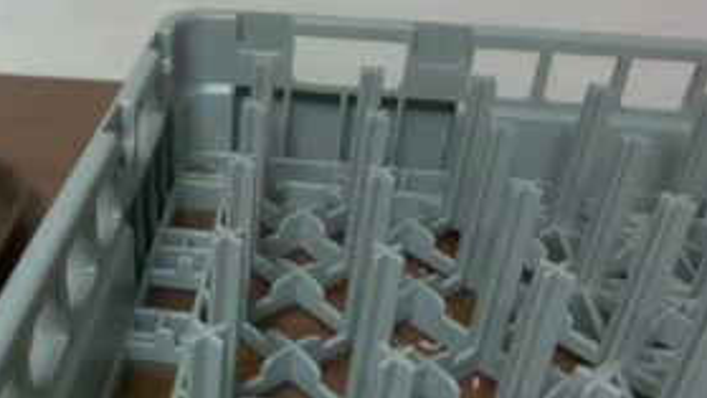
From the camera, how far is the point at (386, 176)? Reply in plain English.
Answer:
I'd estimate 32.7 cm.
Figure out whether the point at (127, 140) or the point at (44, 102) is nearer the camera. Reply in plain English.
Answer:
That would be the point at (127, 140).
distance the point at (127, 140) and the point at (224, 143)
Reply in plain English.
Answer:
Approximately 14.5 cm.
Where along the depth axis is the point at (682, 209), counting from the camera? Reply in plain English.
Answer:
Somewhere near 33.9 cm.
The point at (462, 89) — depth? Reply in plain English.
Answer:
It's 47.6 cm away.
